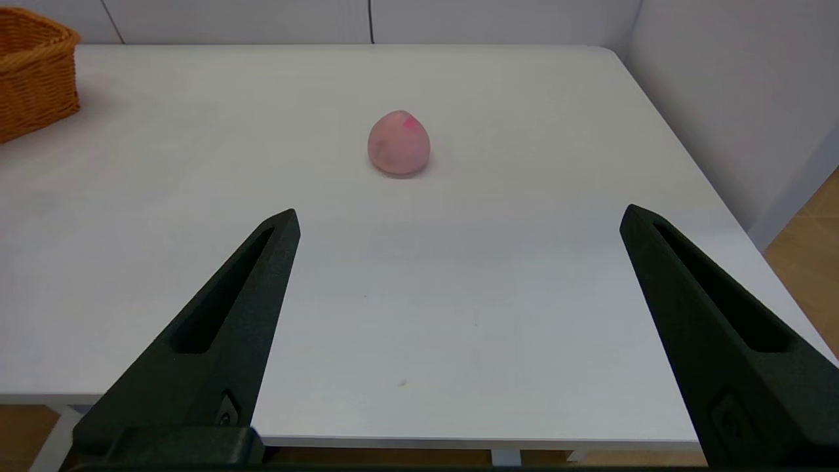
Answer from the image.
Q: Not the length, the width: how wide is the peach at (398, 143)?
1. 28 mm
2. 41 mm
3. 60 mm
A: 3. 60 mm
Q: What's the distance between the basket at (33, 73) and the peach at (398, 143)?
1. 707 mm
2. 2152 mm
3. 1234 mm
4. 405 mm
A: 4. 405 mm
